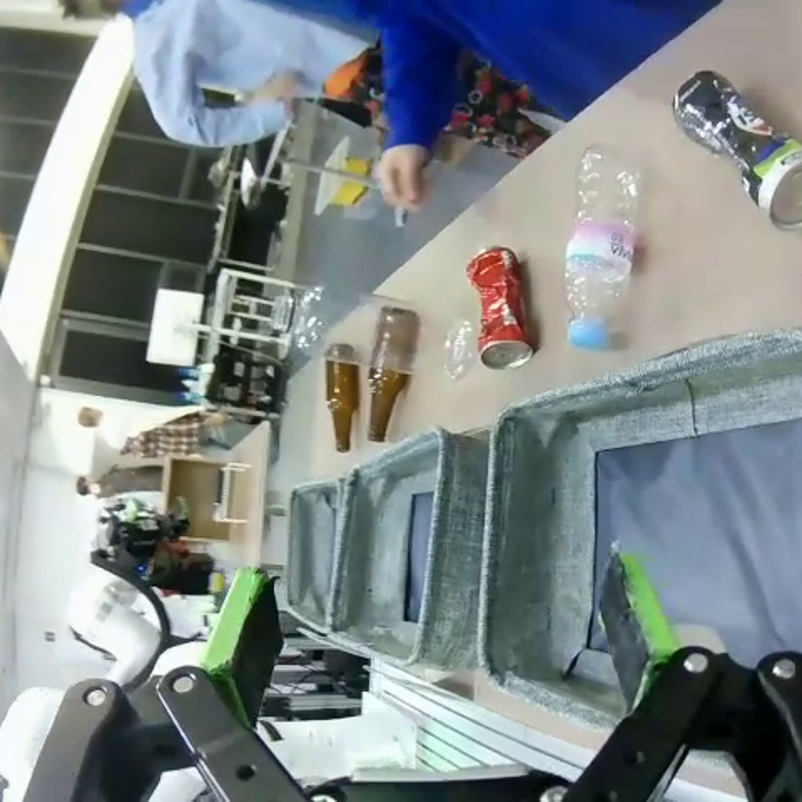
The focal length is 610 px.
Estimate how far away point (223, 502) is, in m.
2.53
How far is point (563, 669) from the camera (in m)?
0.45
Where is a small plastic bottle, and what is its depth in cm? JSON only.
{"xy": [600, 249], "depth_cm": 44.9}
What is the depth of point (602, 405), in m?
0.43
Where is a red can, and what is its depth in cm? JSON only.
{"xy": [493, 271], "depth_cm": 61.4}
